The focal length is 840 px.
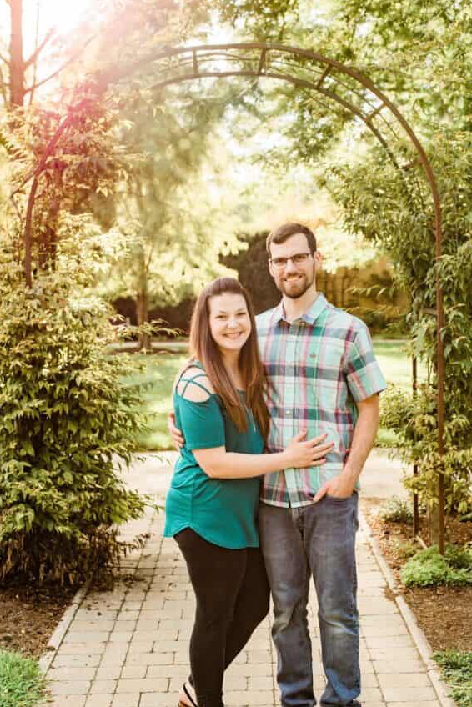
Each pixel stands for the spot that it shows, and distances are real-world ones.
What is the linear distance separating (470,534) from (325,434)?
345 centimetres

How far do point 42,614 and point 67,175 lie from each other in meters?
2.72

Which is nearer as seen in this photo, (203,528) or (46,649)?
(203,528)

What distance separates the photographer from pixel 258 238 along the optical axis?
73.1ft

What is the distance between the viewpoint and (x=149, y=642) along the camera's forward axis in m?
4.55

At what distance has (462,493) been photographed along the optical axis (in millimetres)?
5699

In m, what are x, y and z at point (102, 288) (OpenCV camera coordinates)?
(-2.57, -1.26, 16.38)

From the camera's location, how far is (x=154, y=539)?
21.2ft

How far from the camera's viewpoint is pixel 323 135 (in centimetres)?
1181

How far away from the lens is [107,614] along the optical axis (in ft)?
16.3

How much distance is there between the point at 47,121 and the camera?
5290 millimetres

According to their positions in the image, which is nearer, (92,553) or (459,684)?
(459,684)

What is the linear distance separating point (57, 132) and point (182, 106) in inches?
359

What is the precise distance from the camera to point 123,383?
544 cm

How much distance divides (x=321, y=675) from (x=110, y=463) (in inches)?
80.5

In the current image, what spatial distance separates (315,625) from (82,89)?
11.2ft

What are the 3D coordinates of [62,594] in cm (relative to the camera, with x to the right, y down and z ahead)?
(-109, 152, 527)

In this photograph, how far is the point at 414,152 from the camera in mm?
5970

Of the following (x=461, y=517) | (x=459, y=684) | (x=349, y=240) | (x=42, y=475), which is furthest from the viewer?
(x=349, y=240)

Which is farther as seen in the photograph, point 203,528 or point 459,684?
point 459,684

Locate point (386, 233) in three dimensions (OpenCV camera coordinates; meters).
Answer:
(1.02, -0.81, 5.74)

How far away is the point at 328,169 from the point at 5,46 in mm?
6214

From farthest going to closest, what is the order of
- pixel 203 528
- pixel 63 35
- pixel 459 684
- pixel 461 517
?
pixel 63 35
pixel 461 517
pixel 459 684
pixel 203 528
